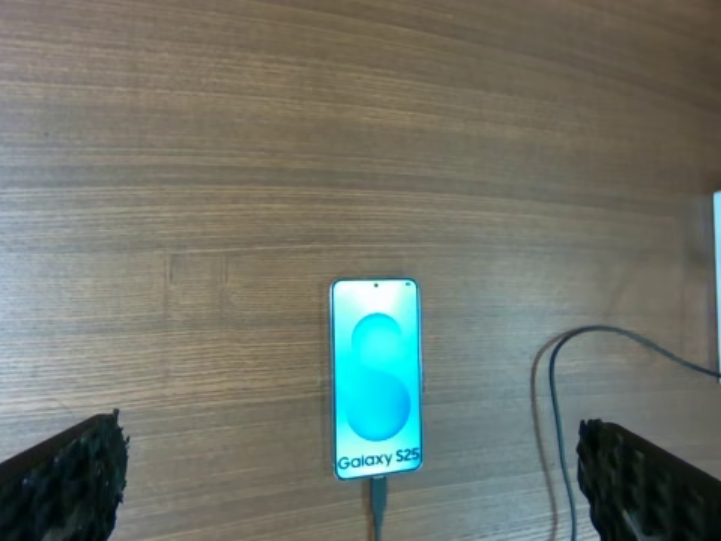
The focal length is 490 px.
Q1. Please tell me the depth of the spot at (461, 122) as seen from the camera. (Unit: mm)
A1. 412

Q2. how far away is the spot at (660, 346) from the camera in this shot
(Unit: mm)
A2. 472

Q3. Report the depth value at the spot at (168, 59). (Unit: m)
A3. 0.34

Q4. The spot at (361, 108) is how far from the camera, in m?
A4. 0.38

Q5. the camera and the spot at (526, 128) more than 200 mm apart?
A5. Yes

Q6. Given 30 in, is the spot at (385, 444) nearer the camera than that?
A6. Yes

